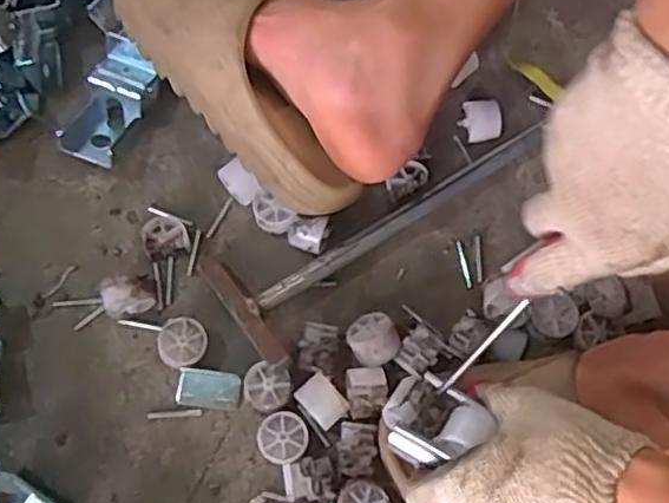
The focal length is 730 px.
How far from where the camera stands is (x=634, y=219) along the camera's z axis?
0.300m

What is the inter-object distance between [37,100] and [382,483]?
417mm

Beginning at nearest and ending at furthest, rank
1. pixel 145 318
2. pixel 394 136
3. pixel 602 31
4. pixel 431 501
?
pixel 431 501 → pixel 394 136 → pixel 145 318 → pixel 602 31

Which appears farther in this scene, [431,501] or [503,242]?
[503,242]

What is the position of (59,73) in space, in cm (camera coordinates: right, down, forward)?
(-23.3, -15.1, 62.3)

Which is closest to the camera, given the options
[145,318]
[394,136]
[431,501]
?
[431,501]

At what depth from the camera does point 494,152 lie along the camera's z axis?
1.910 feet

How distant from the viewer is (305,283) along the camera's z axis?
0.536m

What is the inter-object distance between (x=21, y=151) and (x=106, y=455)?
25.0 cm

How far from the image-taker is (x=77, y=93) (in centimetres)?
59.6

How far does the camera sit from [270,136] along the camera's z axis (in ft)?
1.687

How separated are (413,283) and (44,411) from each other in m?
0.286

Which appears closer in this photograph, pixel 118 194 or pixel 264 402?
pixel 264 402

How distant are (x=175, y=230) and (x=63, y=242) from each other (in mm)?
91

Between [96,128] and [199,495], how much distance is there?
297 mm

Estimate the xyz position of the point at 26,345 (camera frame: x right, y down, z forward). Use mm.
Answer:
(-226, 69, 544)

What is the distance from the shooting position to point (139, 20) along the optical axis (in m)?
0.537

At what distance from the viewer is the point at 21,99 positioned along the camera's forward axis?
584 millimetres

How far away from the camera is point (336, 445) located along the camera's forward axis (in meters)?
0.515

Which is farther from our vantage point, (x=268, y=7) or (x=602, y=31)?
(x=602, y=31)

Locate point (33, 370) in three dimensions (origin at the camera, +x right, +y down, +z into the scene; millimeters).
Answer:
(-220, 87, 540)

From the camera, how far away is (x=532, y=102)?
60.8cm

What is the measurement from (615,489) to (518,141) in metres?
0.308
